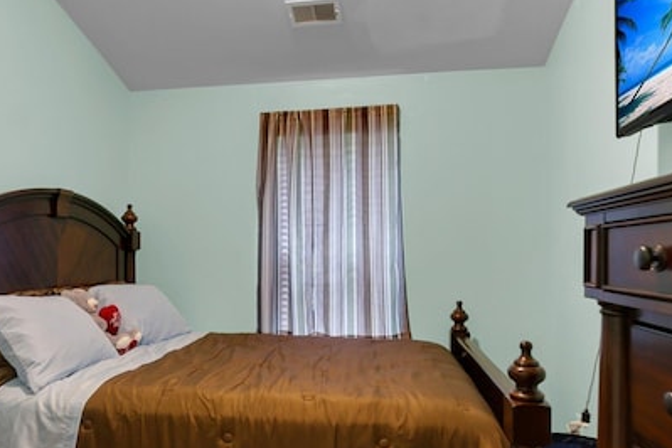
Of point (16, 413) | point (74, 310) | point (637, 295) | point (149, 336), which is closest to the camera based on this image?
point (637, 295)

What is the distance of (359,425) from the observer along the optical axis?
1.37 meters

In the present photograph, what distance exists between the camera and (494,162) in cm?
327

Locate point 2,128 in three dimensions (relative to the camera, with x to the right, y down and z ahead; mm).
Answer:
(-1649, -466, 2243)

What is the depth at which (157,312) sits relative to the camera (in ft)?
8.62

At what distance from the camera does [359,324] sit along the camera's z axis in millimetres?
3230

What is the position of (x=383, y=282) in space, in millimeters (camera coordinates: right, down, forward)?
(314, 409, 3232)

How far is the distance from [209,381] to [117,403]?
0.32 metres

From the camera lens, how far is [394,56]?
315 cm

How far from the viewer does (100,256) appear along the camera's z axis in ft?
9.46

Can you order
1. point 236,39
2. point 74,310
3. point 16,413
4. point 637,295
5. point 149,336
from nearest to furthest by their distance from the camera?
point 637,295 < point 16,413 < point 74,310 < point 149,336 < point 236,39

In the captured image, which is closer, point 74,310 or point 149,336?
point 74,310

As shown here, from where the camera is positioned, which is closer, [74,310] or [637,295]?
[637,295]

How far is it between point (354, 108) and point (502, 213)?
4.04 ft

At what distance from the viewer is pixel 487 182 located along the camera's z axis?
129 inches

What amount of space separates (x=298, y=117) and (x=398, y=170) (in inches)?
31.5

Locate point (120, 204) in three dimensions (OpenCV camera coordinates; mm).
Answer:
(-1573, -134, 3320)

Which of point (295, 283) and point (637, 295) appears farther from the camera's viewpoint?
point (295, 283)

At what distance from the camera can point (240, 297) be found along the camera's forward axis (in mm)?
3360

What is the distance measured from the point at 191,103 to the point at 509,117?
2234mm

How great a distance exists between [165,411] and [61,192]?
5.31ft

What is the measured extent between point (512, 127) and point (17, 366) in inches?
121

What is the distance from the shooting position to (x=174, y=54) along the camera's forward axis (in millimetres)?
3144
